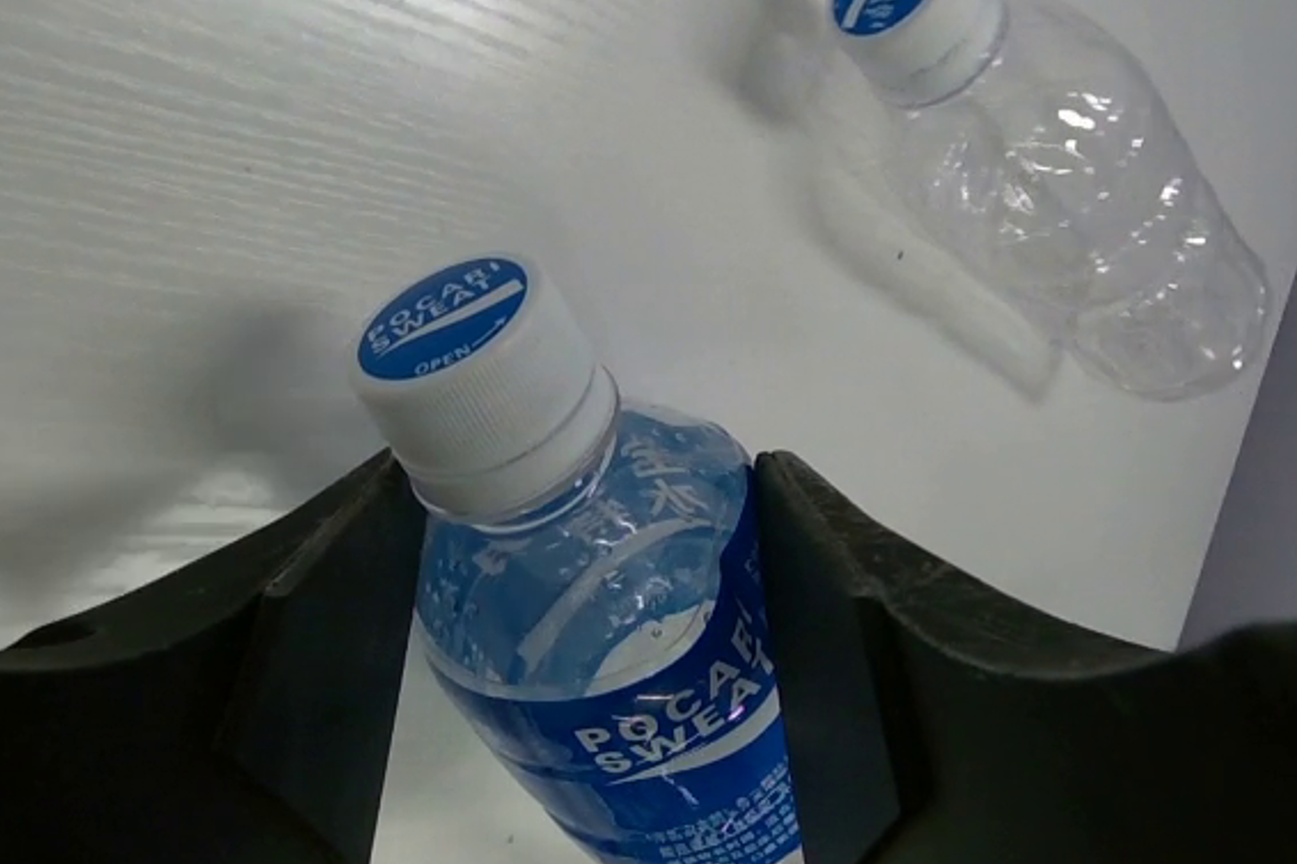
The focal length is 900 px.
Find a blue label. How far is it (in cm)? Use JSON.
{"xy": [459, 310], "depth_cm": 12.0}
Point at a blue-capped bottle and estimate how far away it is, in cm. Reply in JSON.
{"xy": [590, 615], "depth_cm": 12.2}
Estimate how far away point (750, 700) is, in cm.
13.0
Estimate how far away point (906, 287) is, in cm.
26.4
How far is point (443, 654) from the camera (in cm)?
13.2
